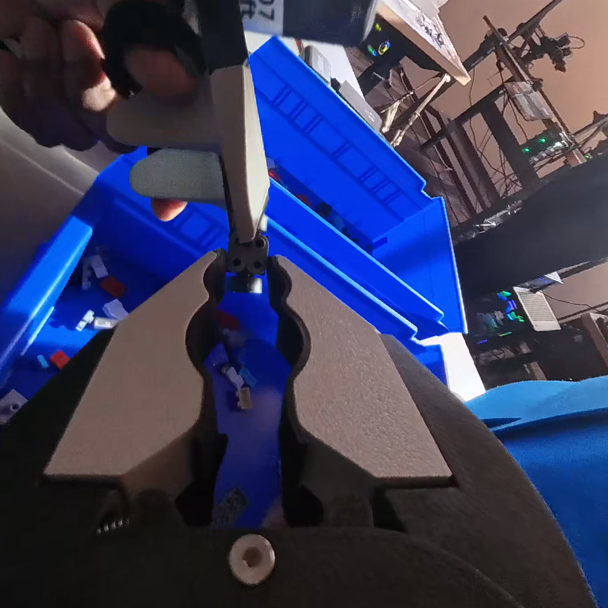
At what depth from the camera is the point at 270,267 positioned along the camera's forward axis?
13.6 cm

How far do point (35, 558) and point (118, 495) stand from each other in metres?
0.013

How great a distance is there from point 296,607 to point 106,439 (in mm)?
41

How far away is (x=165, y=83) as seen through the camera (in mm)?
137

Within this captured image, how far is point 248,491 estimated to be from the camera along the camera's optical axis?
27.3 cm

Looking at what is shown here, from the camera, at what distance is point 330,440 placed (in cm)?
7.2

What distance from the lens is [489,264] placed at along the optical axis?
207.7 cm

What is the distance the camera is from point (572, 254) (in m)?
1.794

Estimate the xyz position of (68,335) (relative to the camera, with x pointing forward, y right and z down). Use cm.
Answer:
(22.6, -15.1, 2.1)

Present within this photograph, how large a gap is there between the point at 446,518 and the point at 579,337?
2.041m

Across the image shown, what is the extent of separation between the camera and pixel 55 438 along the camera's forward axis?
0.210 feet

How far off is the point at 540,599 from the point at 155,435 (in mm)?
61

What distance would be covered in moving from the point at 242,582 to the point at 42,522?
3.1cm

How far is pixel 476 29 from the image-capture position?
3.929 m

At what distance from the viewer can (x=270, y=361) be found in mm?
337

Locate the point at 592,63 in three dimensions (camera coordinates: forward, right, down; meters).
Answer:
(3.334, 2.196, -1.882)

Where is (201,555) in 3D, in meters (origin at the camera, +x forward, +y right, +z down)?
(0.050, -0.014, 0.033)
